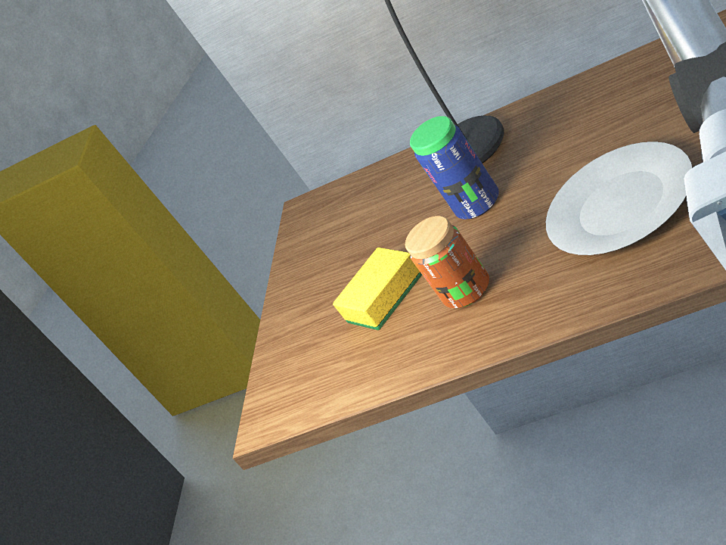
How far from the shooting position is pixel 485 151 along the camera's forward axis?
6.563ft

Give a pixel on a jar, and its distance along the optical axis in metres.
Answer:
(454, 167), 1.865 metres

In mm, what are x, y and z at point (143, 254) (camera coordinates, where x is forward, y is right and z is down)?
(3067, -487, -39)

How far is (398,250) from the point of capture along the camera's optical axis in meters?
1.895

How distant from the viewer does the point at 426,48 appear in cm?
217.8

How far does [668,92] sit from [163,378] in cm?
176.6

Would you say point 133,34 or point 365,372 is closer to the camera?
point 365,372

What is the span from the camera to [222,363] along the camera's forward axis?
10.735 ft

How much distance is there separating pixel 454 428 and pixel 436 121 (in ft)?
3.559

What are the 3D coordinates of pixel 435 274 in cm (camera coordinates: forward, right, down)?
(175.5, 9.2, 0.2)

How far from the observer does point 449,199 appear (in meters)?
1.906

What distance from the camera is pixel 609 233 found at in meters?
1.734

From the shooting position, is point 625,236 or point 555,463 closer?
point 625,236

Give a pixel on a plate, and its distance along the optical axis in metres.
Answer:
[618,198], 1.774 metres

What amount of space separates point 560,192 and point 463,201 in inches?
5.53

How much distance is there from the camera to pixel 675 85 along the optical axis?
1.620 m

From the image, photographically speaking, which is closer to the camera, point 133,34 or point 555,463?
point 555,463

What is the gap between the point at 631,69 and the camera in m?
1.974

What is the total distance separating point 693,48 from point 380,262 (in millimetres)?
574
